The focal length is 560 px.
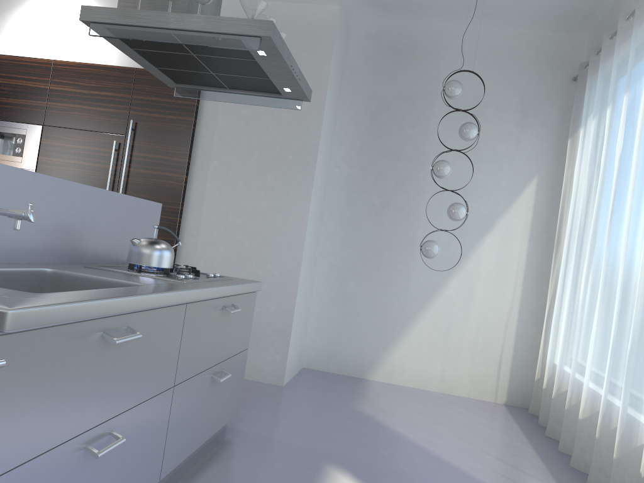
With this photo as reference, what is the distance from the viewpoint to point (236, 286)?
2.92m

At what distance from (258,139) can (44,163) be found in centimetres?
196

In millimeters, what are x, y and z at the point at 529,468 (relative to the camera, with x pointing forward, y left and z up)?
(3481, -1297, -1415)

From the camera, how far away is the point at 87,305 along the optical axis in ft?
5.16

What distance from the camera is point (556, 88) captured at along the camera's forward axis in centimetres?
520

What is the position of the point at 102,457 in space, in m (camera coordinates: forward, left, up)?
(1.83, 0.72, -0.71)

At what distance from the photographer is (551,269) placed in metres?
4.86

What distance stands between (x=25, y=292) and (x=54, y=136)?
3.90m

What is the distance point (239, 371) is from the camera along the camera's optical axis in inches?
131

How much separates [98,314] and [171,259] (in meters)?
1.10

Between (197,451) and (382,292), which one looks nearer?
(197,451)

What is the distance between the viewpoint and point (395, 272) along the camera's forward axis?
5359 millimetres

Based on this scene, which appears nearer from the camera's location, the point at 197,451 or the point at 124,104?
the point at 197,451

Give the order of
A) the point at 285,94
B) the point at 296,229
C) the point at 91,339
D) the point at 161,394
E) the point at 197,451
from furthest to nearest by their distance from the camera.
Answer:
1. the point at 296,229
2. the point at 285,94
3. the point at 197,451
4. the point at 161,394
5. the point at 91,339

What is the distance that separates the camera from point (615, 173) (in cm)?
361

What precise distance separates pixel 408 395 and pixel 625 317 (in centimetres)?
220

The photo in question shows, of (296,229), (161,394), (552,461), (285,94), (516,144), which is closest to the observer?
(161,394)

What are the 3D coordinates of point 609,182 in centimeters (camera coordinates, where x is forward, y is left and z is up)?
(382, -197, 41)

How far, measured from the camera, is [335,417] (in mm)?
3940

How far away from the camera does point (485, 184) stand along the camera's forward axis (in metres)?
5.26

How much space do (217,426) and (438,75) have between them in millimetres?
3890

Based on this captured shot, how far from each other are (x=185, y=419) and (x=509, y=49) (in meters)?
4.49

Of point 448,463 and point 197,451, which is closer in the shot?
point 197,451
